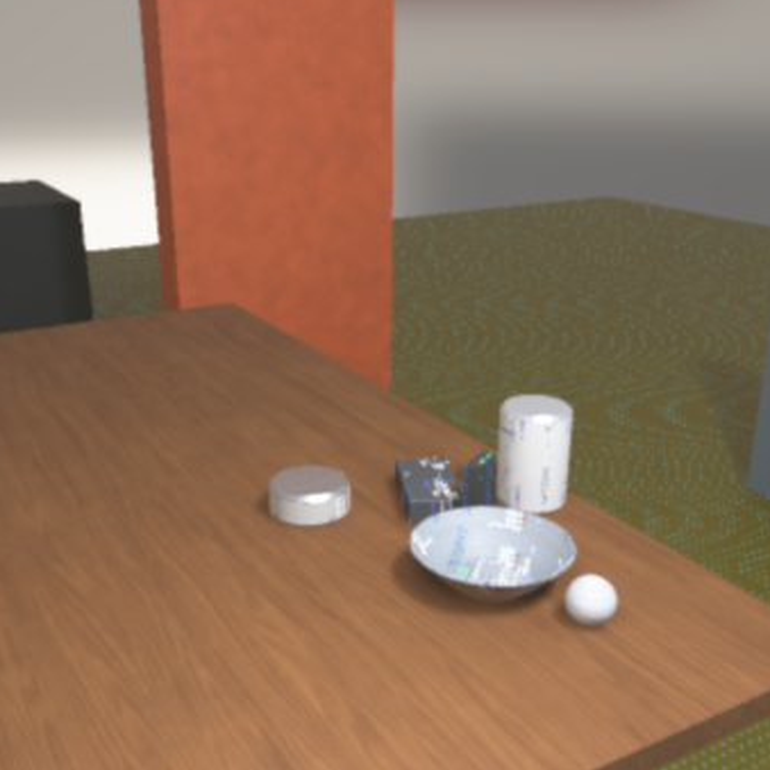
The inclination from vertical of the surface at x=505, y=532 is 46°.
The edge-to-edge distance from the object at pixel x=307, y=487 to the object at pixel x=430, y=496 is 0.058 metres.
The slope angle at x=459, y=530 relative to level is 45°.
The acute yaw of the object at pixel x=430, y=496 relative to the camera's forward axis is 7°.
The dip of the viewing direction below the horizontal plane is 19°.
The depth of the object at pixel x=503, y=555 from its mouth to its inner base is 0.035 metres.
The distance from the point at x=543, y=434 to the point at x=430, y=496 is 0.131 metres.
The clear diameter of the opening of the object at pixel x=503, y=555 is 0.146 metres.
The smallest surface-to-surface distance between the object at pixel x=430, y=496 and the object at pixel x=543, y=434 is 0.044 metres.
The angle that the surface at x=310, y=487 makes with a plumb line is 88°.
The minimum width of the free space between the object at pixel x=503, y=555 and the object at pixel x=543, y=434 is 0.071 metres.
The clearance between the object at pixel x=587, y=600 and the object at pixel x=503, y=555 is 0.012 metres.
